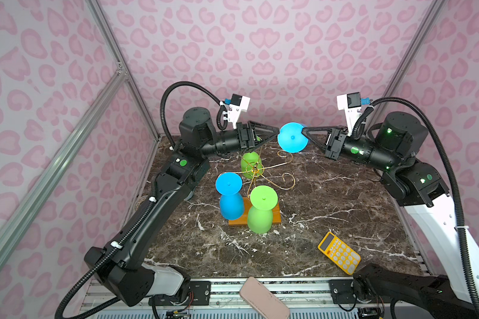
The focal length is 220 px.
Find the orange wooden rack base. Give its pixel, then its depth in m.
(276, 213), 0.918 m
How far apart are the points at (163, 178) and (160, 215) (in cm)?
7.6
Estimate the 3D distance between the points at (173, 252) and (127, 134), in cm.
55.7
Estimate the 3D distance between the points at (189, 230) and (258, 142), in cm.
57.3
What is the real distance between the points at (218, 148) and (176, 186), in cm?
12.7
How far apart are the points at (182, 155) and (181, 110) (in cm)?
71.5
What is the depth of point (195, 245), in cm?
85.9
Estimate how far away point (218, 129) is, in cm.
52.8
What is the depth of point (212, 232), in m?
0.887
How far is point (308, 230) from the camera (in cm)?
89.0
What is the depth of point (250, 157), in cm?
77.9
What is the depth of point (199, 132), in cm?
46.4
